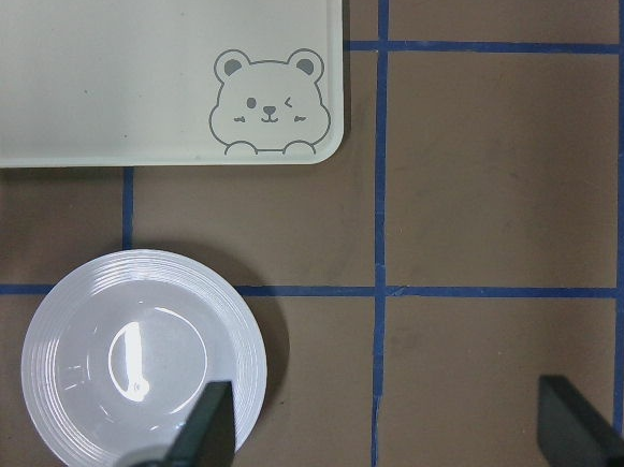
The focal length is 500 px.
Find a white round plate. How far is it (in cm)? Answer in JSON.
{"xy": [132, 333], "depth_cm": 48.0}
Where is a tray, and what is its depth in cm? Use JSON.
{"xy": [154, 58], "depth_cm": 48.1}
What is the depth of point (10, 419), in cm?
49.1
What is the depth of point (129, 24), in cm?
48.0
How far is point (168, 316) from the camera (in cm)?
47.9
